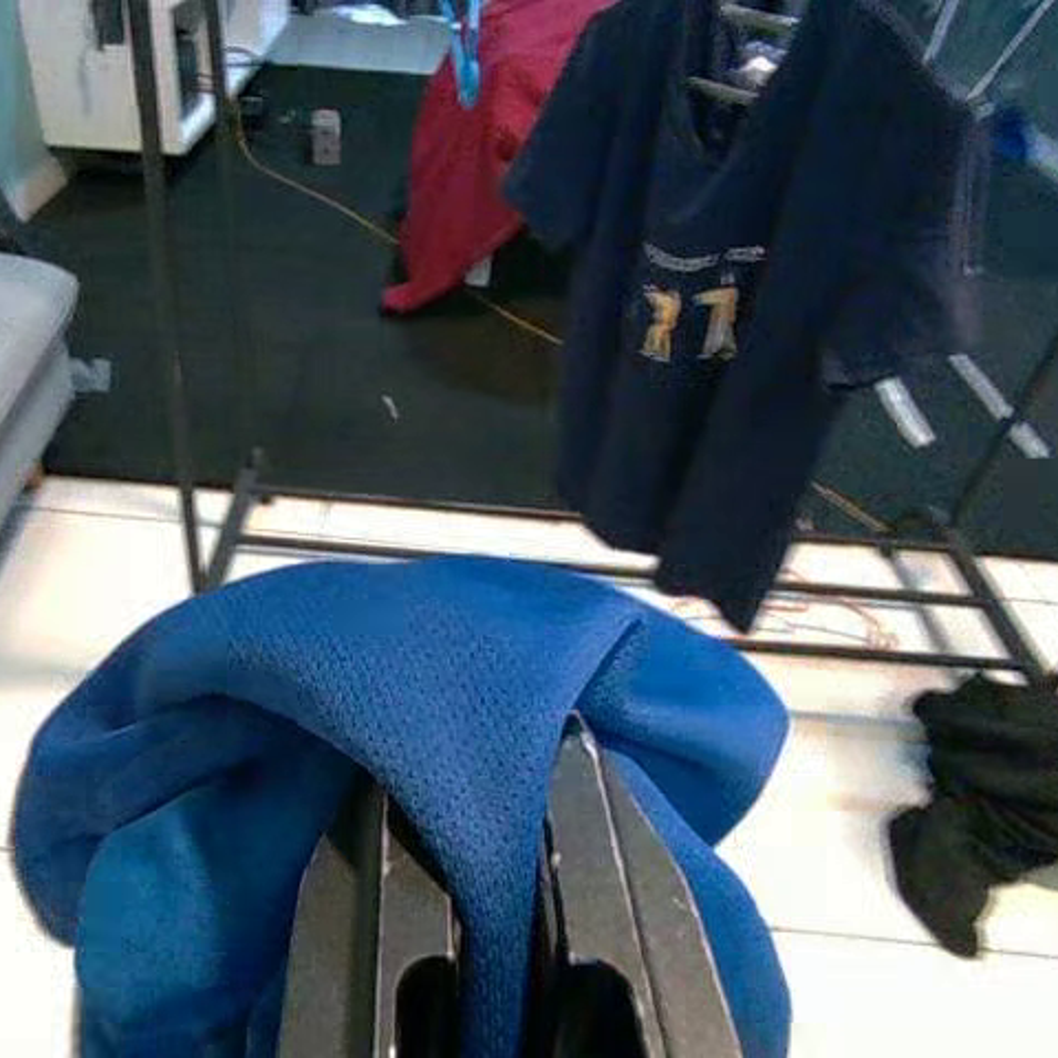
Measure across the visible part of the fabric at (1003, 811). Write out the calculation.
True size ≈ 29.0 cm
Edge pixels: (973, 955), (1029, 688)
Size in pixels = √((1029 - 973)² + (955 - 688)²) = 273 px
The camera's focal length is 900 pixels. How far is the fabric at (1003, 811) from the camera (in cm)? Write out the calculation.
Depth = focal length · true size / size in pixels = 900 · 29.0 / 273 = 95.6 cm
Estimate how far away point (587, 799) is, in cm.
8.1
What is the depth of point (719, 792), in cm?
12.2
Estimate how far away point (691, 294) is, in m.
0.71
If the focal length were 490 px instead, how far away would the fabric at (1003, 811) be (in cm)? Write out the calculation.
Depth = focal length · true size / size in pixels = 490 · 29.0 / 273 = 52.1 cm
